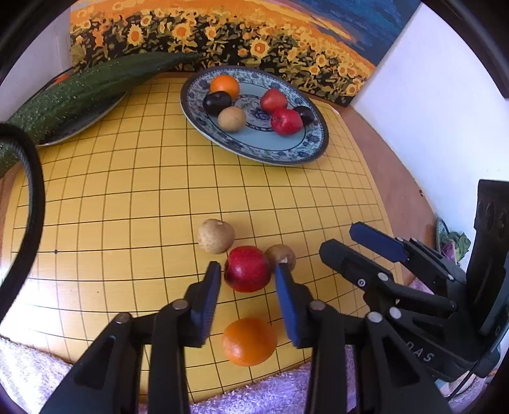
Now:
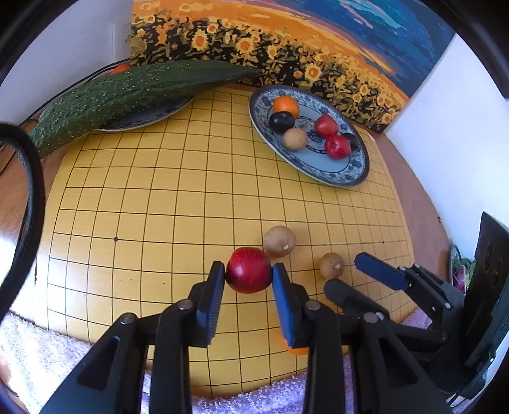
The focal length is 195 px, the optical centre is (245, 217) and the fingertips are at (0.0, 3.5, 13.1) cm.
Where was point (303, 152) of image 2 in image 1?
[245, 132]
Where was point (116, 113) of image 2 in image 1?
[50, 127]
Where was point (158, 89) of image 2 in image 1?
[85, 95]
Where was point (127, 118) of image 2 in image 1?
[64, 128]
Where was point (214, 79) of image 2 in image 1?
[143, 72]
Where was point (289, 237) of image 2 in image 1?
[224, 231]
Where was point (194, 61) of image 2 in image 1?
[130, 57]
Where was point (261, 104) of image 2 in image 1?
[198, 89]
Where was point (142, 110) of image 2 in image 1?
[75, 117]
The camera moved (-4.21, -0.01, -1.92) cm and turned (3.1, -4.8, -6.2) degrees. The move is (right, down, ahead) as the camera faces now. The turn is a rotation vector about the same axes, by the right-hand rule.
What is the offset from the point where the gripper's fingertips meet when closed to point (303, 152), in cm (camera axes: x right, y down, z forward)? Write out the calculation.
Match in image 1: (245, 132)
Lens distortion: too large to triangulate
Depth by eye ≈ 20.6 cm
Right of the camera ≈ 6.5 cm
Down from the camera ≈ -7.4 cm
Offset = (right, down, depth) - fingertips = (6.5, -7.4, 20.6) - (0.0, 3.5, 13.1) = (6.5, -10.9, 7.5) cm
Is that point where the fingertips would close? no
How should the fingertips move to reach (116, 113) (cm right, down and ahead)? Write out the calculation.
Match in image 1: (50, 127)
Lens distortion: too large to triangulate
Depth by eye ≈ 13.1 cm
Right of the camera ≈ -11.9 cm
Down from the camera ≈ -9.5 cm
Offset = (right, down, depth) - fingertips = (-11.9, -9.5, 13.1) - (0.0, 3.5, 13.1) = (-11.9, -13.0, 0.0) cm
Is that point where the fingertips would close? no
